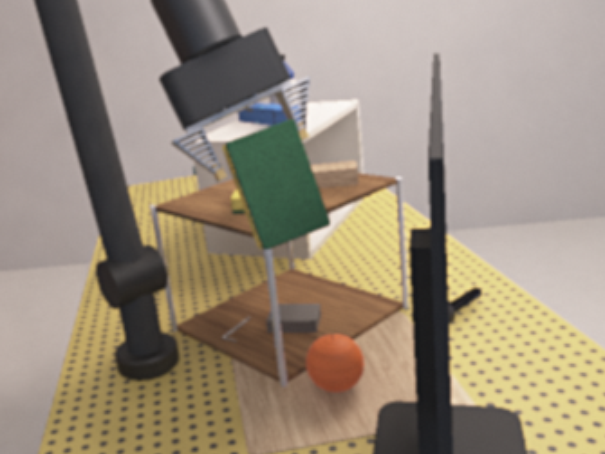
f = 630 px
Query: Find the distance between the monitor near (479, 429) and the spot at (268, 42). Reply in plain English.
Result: It's about 51.6 centimetres.
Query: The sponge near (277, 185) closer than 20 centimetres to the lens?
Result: Nope
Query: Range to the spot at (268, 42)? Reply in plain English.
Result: Depth: 59.6 centimetres.
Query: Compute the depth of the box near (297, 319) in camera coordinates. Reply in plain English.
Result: Somewhere near 103.8 centimetres.
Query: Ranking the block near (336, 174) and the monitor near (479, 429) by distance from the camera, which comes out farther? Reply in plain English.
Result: It's the block.
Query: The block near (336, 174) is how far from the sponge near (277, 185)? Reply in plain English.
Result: roughly 42.3 centimetres
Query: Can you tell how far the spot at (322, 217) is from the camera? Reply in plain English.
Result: Roughly 61.7 centimetres.
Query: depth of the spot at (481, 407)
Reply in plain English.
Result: The spot at (481, 407) sits about 82.0 centimetres away.
